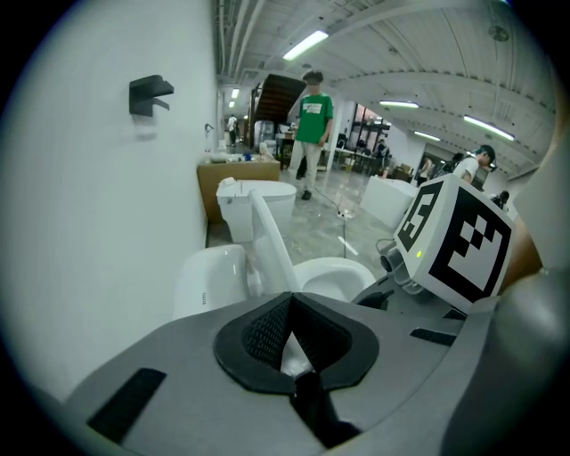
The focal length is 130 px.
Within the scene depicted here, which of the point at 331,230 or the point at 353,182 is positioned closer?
the point at 331,230

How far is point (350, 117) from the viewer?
4007mm

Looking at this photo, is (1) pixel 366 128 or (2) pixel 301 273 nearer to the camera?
(2) pixel 301 273

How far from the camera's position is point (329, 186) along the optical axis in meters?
2.842

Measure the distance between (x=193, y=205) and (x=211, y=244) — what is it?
1.370ft

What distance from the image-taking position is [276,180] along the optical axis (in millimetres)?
1382

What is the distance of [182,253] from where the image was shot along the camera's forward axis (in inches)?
21.87

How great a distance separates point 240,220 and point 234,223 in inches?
2.27

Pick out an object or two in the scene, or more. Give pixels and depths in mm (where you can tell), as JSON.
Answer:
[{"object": "green shirt", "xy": [313, 134], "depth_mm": 1694}, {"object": "black bracket", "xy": [150, 94]}]

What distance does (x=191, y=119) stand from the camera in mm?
798

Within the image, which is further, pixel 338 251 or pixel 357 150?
pixel 357 150

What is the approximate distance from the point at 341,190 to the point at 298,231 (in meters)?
1.832

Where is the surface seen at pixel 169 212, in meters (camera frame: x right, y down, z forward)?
(-0.532, -0.062, 0.483)

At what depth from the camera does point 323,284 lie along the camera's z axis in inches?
25.36

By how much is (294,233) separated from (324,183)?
6.615 ft

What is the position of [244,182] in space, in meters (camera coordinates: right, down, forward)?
(-0.412, -0.409, 1.177)

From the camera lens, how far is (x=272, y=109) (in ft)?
12.418

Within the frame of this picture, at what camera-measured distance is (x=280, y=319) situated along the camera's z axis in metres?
0.086
